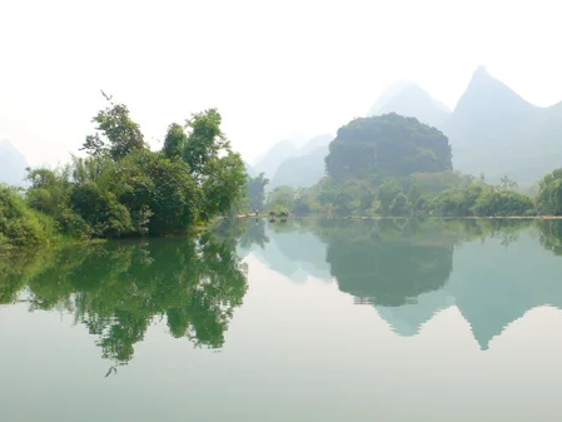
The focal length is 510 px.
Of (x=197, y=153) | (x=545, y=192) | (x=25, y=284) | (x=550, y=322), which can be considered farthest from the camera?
(x=545, y=192)

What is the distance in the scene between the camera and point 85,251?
56.3ft

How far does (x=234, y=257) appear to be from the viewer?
16.7 meters

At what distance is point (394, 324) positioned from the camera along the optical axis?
710 centimetres

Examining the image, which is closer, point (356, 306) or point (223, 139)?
point (356, 306)

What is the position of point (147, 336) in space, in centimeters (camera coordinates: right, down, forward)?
(-171, 160, 658)

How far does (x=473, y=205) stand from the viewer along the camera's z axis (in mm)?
56482

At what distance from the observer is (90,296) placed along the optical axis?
30.3ft

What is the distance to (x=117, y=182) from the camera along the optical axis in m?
22.6

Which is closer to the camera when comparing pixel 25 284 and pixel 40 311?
pixel 40 311

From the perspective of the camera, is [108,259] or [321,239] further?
[321,239]

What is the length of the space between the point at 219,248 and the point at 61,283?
9.39 meters

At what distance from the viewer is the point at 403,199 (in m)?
70.4

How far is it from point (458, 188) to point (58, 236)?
6300 centimetres

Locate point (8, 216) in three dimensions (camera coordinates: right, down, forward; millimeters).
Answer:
(-9105, 167, 17349)

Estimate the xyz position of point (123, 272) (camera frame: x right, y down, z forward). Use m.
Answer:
(-3.70, 1.44, 12.09)

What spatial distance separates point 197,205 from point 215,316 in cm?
1760

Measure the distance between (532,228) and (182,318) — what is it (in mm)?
27409

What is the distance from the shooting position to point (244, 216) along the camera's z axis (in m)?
72.6

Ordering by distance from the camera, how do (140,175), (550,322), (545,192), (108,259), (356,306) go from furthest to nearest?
(545,192)
(140,175)
(108,259)
(356,306)
(550,322)

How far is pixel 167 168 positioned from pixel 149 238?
11.2 feet

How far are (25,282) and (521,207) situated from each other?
49.9m

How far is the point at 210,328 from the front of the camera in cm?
699
